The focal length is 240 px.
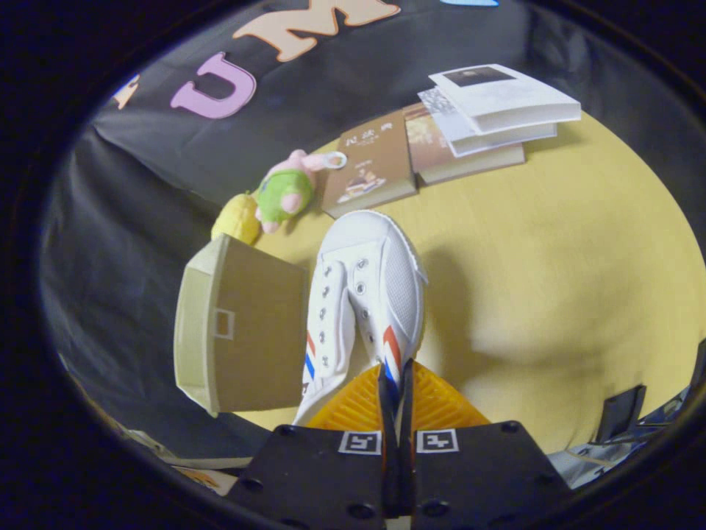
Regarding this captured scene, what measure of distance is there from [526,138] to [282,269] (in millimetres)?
427

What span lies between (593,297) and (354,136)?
55.9cm

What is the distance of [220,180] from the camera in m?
0.857

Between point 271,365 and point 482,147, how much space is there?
0.449 m

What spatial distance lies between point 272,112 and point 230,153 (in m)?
0.255

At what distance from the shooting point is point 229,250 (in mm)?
308

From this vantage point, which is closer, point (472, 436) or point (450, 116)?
point (472, 436)

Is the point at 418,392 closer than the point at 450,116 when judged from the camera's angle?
Yes

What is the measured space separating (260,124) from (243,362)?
2.587ft

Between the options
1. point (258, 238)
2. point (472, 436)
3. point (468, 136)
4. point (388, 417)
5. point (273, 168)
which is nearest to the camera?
point (472, 436)

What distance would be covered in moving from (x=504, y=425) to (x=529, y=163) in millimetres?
358

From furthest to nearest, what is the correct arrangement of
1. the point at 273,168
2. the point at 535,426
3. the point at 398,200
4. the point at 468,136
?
the point at 273,168 > the point at 398,200 > the point at 468,136 > the point at 535,426

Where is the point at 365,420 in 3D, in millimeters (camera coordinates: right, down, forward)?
(2, 73, 79)

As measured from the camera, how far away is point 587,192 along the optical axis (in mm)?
183

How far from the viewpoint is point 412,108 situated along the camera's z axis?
411 millimetres

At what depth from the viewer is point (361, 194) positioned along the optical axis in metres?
0.366

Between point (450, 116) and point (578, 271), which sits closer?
point (578, 271)

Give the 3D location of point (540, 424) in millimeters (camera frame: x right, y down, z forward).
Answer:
(192, 203, 142)

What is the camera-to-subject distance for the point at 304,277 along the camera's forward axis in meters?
0.420

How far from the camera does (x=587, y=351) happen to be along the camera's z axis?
145mm

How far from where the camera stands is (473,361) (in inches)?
8.94

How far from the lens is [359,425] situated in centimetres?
7.6

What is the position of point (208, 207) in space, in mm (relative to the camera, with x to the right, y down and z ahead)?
(-703, -313, 971)
